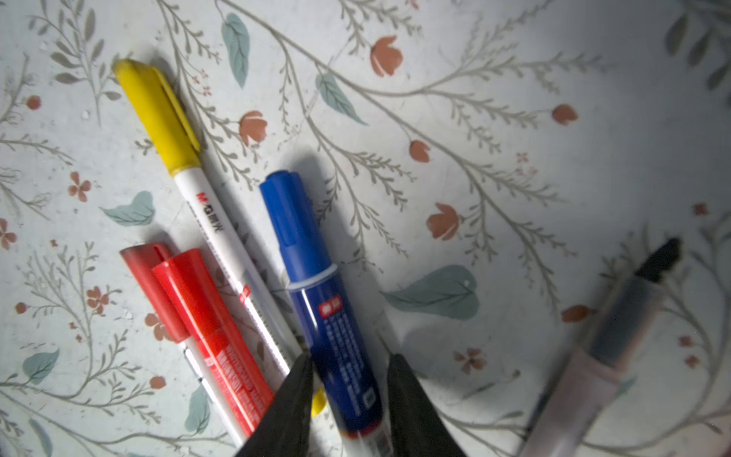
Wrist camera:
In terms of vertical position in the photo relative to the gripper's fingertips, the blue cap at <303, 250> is further up.
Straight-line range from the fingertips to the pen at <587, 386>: 7.6 cm.
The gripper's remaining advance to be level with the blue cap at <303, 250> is 1.0 cm.
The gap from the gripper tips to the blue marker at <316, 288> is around 3.4 cm.
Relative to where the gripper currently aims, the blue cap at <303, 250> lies 1.5 cm left and 4.2 cm up.
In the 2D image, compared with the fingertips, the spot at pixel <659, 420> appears lower.
